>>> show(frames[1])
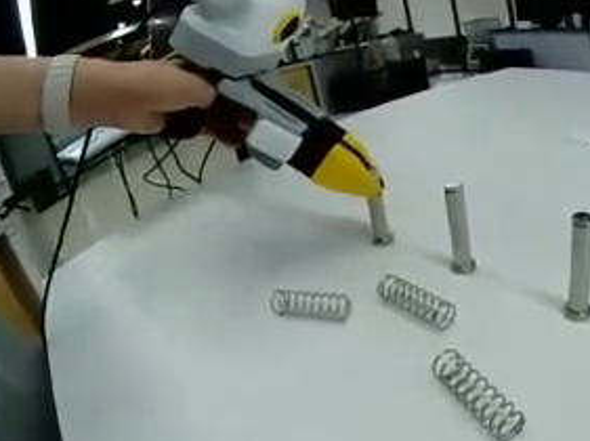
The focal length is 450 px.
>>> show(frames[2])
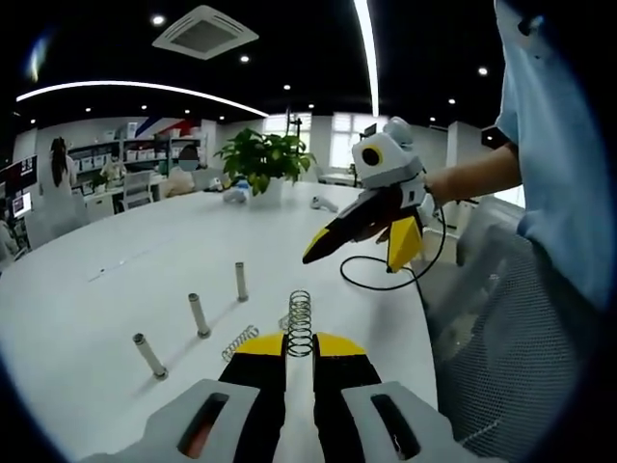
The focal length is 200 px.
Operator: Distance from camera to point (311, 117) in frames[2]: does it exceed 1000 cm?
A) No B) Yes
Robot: A
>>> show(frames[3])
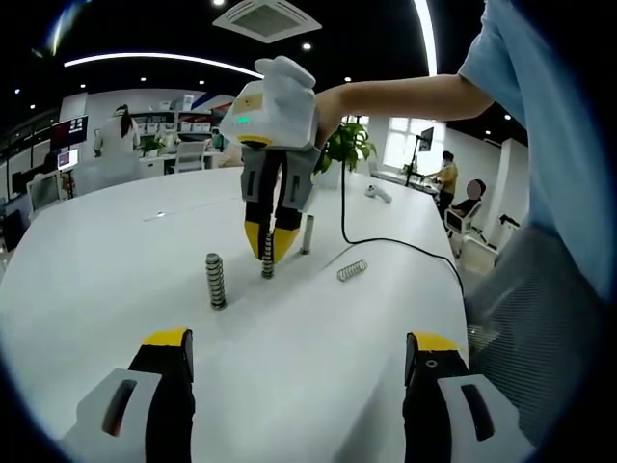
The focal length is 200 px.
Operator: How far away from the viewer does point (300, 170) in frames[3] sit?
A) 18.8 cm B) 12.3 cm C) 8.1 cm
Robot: A
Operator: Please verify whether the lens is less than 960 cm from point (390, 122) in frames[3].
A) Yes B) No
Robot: A
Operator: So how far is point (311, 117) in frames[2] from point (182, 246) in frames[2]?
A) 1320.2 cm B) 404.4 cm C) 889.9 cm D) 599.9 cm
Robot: D
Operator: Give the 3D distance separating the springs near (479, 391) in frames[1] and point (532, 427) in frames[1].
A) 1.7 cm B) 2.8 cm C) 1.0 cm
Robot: B
